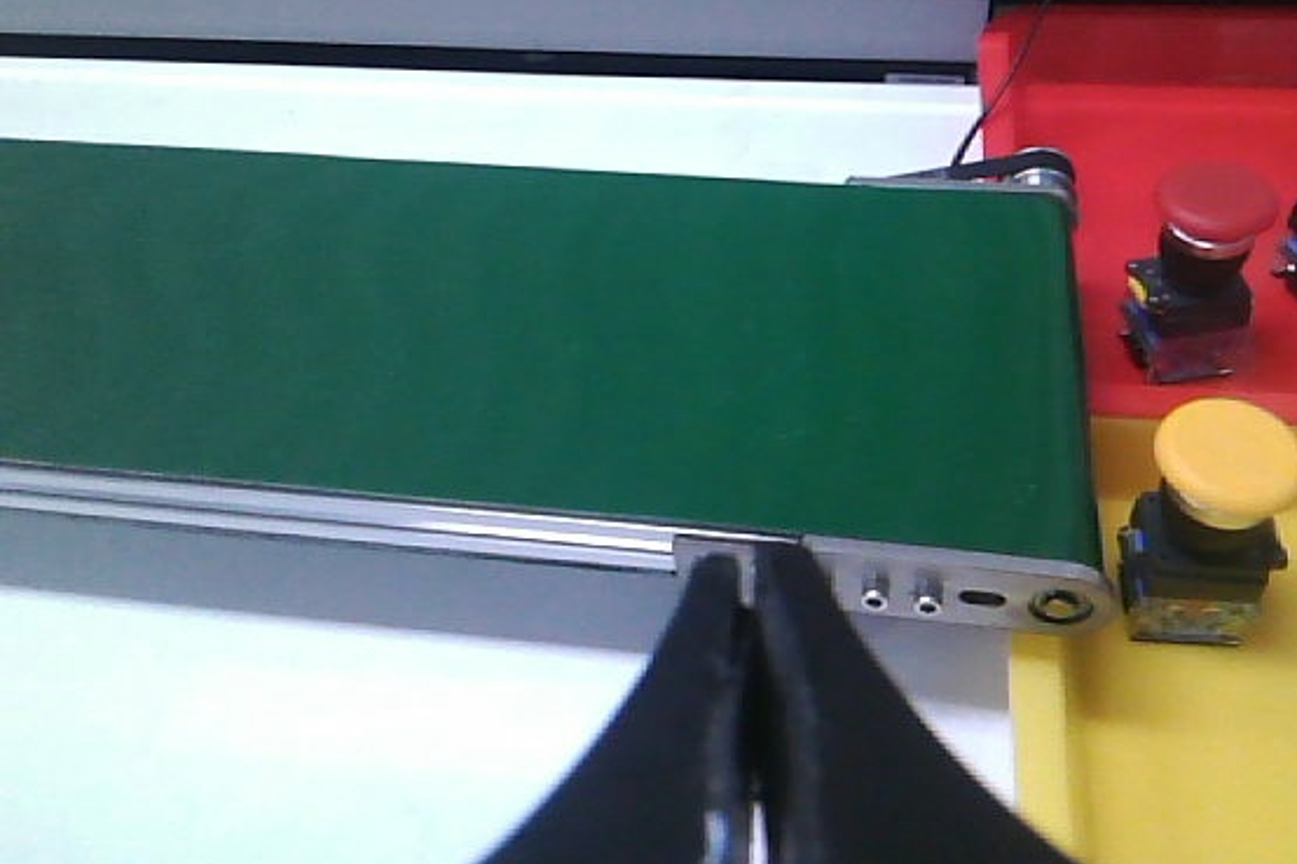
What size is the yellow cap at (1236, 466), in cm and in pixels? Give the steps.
True size ≈ 3.6 cm
Opposite edges: (1192, 403), (1271, 516)
Apparent size = sqrt((1271 - 1192)^2 + (516 - 403)^2) = 138 px
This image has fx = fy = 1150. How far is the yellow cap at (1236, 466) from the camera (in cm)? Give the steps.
Distance = focal length * true size / apparent size = 1150 * 3.6 / 138 = 30.0 cm
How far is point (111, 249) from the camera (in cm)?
40.2
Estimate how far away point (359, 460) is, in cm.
33.0
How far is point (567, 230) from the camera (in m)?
0.398
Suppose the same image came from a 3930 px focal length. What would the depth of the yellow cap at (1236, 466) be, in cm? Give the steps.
Distance = focal length * true size / apparent size = 3930 * 3.6 / 138 = 102.5 cm
